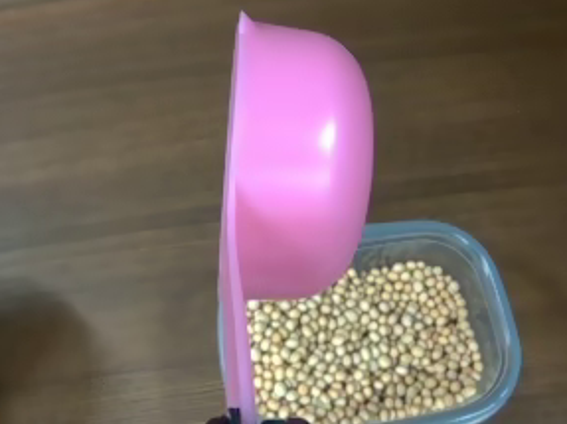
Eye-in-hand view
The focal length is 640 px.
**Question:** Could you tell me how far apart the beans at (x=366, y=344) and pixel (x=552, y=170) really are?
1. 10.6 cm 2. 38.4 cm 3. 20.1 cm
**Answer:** 3

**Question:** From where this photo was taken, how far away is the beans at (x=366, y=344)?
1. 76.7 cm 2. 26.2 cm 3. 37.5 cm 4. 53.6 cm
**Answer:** 3

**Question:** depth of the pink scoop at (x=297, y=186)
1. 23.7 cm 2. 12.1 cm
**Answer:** 2

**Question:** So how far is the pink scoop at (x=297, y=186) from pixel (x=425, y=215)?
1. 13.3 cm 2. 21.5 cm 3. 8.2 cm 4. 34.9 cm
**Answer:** 4

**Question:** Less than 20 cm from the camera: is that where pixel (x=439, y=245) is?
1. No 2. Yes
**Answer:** 1

